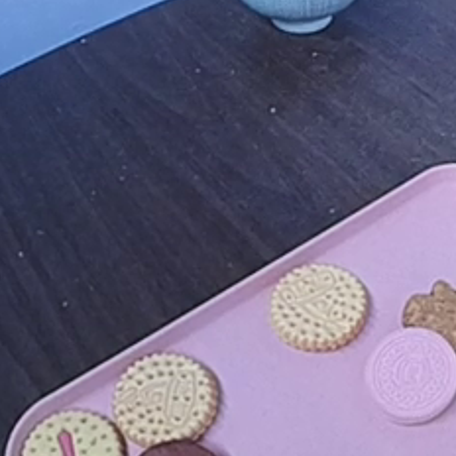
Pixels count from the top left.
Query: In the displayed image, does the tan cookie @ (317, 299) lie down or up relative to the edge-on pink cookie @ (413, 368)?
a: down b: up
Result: b: up
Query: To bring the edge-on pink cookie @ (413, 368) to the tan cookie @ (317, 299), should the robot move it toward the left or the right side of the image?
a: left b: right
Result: a: left
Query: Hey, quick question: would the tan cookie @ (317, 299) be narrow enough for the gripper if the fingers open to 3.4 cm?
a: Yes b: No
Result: b: No
